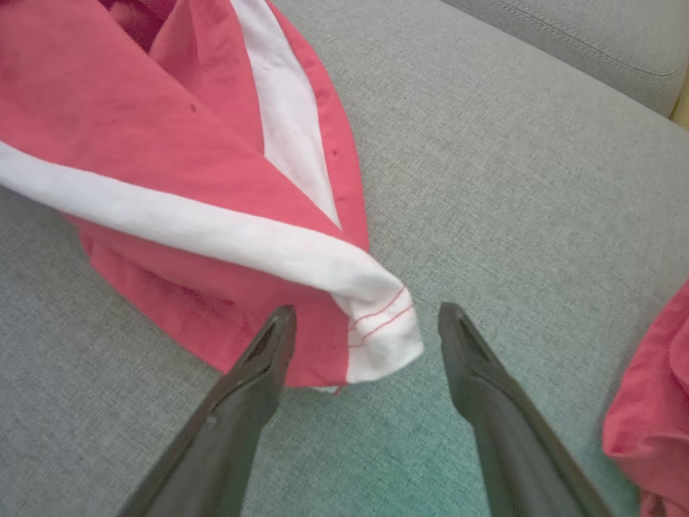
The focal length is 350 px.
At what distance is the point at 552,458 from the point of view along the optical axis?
0.195 feet

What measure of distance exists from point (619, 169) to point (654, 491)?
179 mm

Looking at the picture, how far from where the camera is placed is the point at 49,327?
0.458ft

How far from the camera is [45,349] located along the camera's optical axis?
13.6 cm

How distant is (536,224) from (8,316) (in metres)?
0.238

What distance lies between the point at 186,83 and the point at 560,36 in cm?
43.5

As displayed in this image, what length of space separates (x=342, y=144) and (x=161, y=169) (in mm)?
86

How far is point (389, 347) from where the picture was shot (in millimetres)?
98

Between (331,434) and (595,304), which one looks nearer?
(331,434)

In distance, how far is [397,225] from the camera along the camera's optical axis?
0.169 meters

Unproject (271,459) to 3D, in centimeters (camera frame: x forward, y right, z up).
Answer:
(12.2, -2.6, -7.2)

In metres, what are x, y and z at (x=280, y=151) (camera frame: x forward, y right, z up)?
(0.166, -0.029, 0.048)

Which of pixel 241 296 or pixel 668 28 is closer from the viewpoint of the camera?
pixel 241 296

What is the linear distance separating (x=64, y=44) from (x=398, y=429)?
7.59 inches

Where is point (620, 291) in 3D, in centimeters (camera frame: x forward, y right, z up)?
(16.3, 13.4, -1.6)

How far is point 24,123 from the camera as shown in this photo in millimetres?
138

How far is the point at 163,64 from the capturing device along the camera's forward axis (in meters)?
0.156

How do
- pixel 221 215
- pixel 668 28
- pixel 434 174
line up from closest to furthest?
pixel 221 215
pixel 434 174
pixel 668 28

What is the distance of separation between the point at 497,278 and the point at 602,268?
0.194ft

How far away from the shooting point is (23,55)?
0.473 feet

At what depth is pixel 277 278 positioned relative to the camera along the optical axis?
11.1 cm

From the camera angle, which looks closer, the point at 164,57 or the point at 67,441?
the point at 67,441

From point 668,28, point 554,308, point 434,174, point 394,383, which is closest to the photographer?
point 394,383
